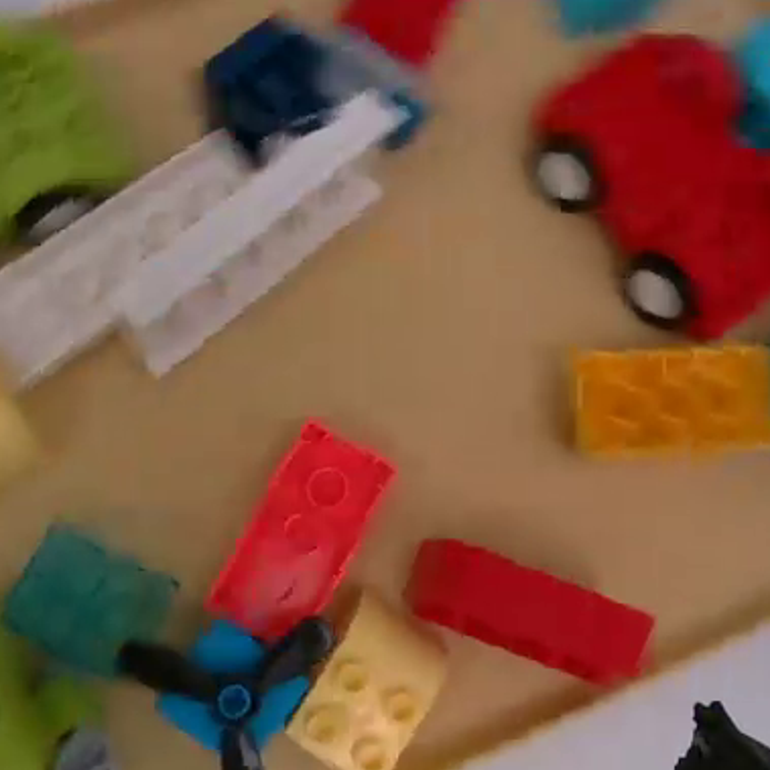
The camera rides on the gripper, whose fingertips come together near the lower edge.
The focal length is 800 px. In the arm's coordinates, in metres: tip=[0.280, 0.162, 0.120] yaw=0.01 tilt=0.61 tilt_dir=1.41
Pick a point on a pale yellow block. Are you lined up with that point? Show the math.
Pale yellow block: pixel (356, 722)
Where the gripper would land if it went straight down: (233, 668)
Offset right in the image ≈ 0.034 m
Offset up in the image ≈ -0.015 m
Image right, in the arm's axes = (cos(yaw), sin(yaw)) = (cos(0.01), sin(0.01)) = (1.000, 0.010)
Image up, in the arm's axes = (-sin(yaw), cos(yaw)) = (-0.010, 1.000)
Move = offset right · image right + offset up · image up = 0.034 · (1.000, 0.010) + (-0.015) · (-0.010, 1.000) = (0.034, -0.015) m
Goal = tip + move = (0.280, 0.162) + (0.034, -0.015) = (0.314, 0.147) m
Distance to move = √(0.034² + (-0.015)²) = 0.037 m
Lined up (within 0.02 m)? 0.037 ≥ 0.02, so no
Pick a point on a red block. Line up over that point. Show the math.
Red block: pixel (464, 586)
Where the gripper would land if it went straight down: (233, 668)
Offset right in the image ≈ 0.064 m
Offset up in the image ≈ 0.022 m
Image right, in the arm's axes = (cos(yaw), sin(yaw)) = (cos(0.01), sin(0.01)) = (1.000, 0.010)
Image up, in the arm's axes = (-sin(yaw), cos(yaw)) = (-0.010, 1.000)
Move = offset right · image right + offset up · image up = 0.064 · (1.000, 0.010) + 0.022 · (-0.010, 1.000) = (0.064, 0.023) m
Goal = tip + move = (0.280, 0.162) + (0.064, 0.023) = (0.344, 0.185) m
Distance to move = √(0.064² + 0.023²) = 0.068 m
Lined up already (within 0.02 m)? 0.068 ≥ 0.02, so no
